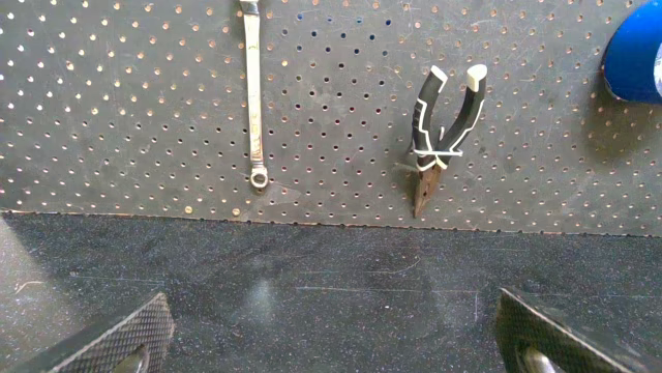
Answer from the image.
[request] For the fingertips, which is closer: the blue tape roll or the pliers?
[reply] The pliers
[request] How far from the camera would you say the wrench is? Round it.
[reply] 0.32 m
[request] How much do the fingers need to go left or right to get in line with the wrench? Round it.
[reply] Left by 0.08 m
